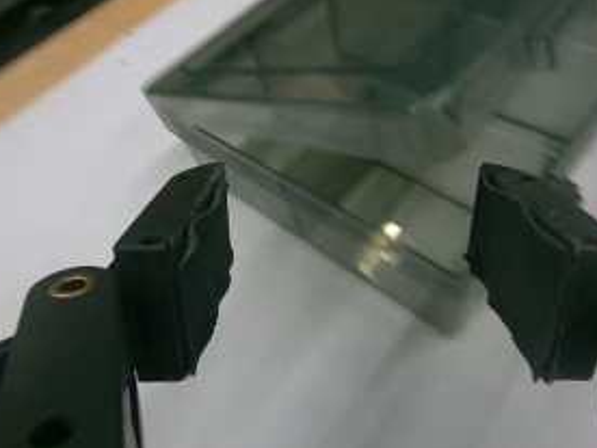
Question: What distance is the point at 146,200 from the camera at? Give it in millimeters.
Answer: about 210 mm

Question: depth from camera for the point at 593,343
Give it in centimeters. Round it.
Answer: about 7 cm

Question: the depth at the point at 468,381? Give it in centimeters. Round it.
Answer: about 14 cm

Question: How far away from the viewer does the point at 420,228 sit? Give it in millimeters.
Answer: about 169 mm

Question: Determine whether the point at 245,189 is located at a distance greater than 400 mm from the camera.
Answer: no

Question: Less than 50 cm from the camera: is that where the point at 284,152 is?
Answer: yes

